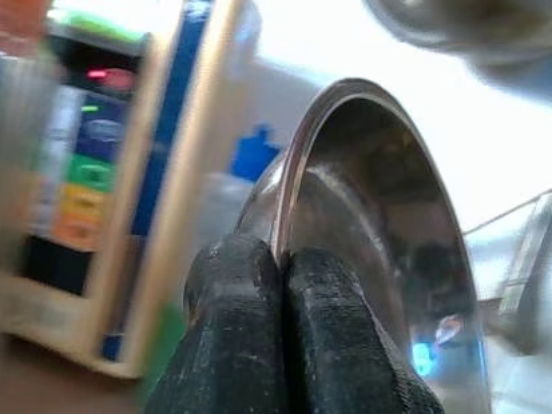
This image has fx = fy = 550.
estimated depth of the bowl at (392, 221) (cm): 23.2
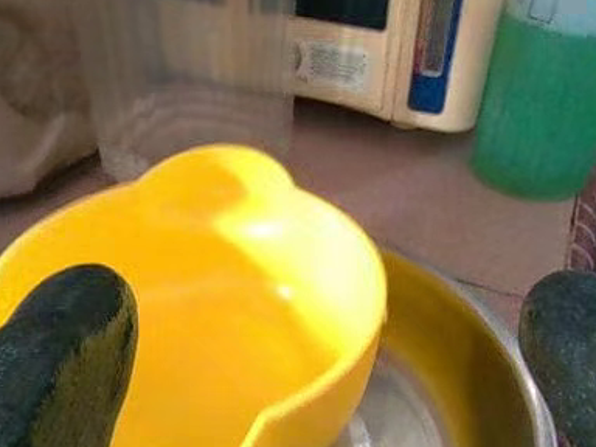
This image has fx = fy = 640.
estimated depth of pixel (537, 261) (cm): 27.0
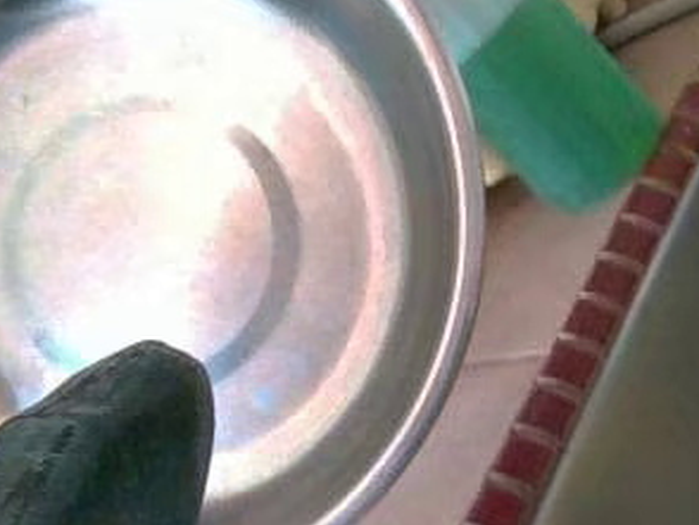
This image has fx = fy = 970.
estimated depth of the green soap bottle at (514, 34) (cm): 34.6
